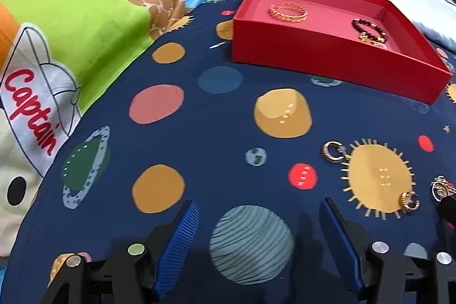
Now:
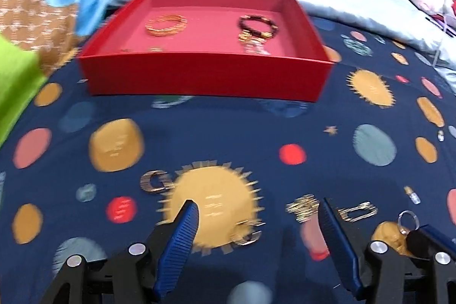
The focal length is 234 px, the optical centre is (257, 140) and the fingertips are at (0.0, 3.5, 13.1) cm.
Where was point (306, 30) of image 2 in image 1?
[418, 41]
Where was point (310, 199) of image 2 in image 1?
[442, 180]
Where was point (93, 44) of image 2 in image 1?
[241, 11]
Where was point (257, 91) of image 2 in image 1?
[391, 87]
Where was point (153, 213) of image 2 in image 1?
[338, 180]
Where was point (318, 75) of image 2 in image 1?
[437, 82]
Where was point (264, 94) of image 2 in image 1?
[396, 91]
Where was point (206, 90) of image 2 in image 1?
[349, 77]
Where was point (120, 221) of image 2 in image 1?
[304, 187]
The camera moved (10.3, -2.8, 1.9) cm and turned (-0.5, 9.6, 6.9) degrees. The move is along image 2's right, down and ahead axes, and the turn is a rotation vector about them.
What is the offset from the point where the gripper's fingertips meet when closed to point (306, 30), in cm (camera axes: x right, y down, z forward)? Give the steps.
In image 1: (418, 41)
Lens distortion: too large to triangulate
Depth: about 25.6 cm
Right of the camera: about 6.0 cm
Down from the camera: about -13.3 cm
From the fingertips = (right, down, depth) - fingertips = (6.0, -13.3, 25.6) - (0.0, 3.5, 13.1) = (6.0, -16.8, 12.5) cm
Between the fingers? no
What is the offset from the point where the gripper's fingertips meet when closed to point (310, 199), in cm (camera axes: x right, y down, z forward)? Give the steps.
In image 1: (442, 180)
Lens distortion: too large to triangulate
Depth: about 16.9 cm
Right of the camera: about 4.0 cm
Down from the camera: about 4.4 cm
From the fingertips = (right, down, depth) - fingertips = (4.0, 4.4, 16.9) - (0.0, 3.5, 13.1) = (4.0, 0.9, 3.8) cm
Between the fingers? no
